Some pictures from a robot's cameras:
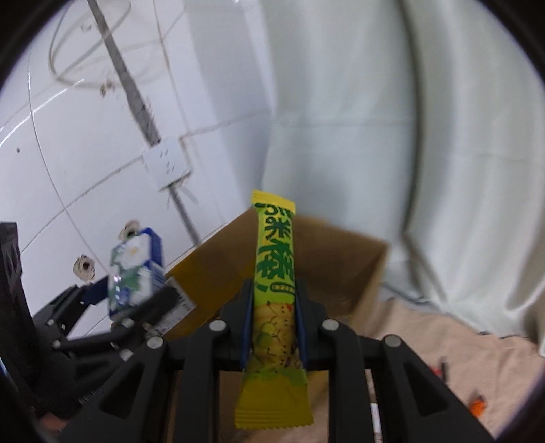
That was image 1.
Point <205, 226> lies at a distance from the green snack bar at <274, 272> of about 396 mm.
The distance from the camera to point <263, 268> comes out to 119 mm.
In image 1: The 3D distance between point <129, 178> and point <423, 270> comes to 536 mm.
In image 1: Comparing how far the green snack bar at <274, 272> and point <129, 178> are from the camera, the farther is point <129, 178>.
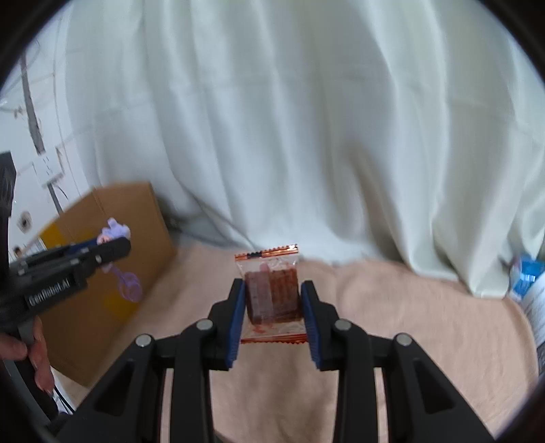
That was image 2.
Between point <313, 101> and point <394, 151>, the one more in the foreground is point <394, 151>.
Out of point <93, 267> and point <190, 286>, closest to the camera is point <93, 267>.
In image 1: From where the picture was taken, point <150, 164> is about 346 mm away.
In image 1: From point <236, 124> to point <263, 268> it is 283 mm.
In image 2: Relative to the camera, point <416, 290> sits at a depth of 275 mm.
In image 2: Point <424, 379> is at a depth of 46 mm.
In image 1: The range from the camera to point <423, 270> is 264 mm.
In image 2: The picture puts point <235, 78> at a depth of 241 mm.
